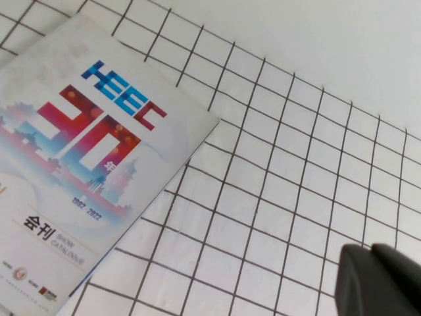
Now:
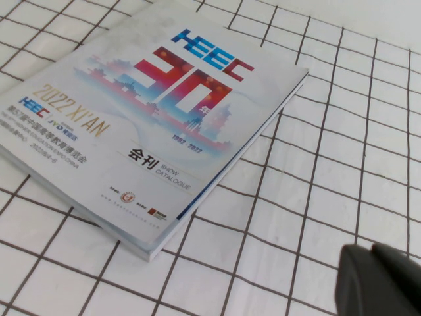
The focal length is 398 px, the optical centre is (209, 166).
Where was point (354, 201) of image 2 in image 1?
[239, 260]
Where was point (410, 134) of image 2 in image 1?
[302, 187]
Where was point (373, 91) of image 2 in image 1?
[278, 139]
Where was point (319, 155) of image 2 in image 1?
[216, 212]
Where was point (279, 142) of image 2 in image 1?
[180, 199]
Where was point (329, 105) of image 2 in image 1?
[235, 155]
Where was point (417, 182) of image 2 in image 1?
[297, 239]
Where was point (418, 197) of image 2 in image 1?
[294, 254]
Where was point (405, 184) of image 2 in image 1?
[286, 241]
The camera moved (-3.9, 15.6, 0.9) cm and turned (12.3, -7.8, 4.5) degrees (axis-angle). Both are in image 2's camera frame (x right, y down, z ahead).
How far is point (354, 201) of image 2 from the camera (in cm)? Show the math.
Match in image 1: (239, 260)
Lens distortion: small
With the camera's turn undone = (239, 260) rotated by (-12.3, 7.8, -4.5) degrees = (311, 355)
Disparity in y = 355 - 201 = 154 px
Pixels from centre = 355 - 166 = 189 px
Depth = (focal length * move down - pixels from centre * move ahead) / disparity = (398 * 15.6 - 189 * 0.9) / 154 = (6208.8 - 170.1) / 154 = 6038.7 / 154 = 39.2 cm
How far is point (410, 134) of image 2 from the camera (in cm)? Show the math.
Match in image 1: (302, 187)
Lens distortion: small
With the camera's turn undone = (302, 187) rotated by (-12.3, 7.8, -4.5) degrees = (371, 268)
Disparity in y = 268 - 134 = 134 px
Pixels from centre = 268 - 166 = 102 px
Depth = (focal length * move down - pixels from centre * move ahead) / disparity = (398 * 15.6 - 102 * 0.9) / 134 = (6208.8 - 91.8) / 134 = 6117 / 134 = 45.6 cm
